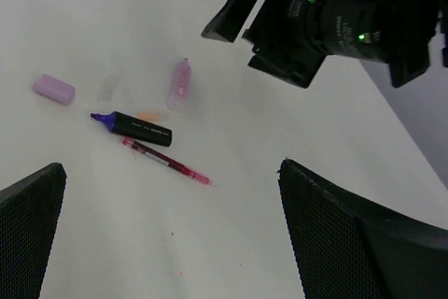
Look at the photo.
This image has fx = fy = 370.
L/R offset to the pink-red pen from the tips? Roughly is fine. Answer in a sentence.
That's 5 centimeters to the left.
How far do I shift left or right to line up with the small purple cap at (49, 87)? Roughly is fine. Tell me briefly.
14 centimeters to the left, roughly.
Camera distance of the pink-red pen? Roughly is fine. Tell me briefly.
Somewhere near 42 centimeters.
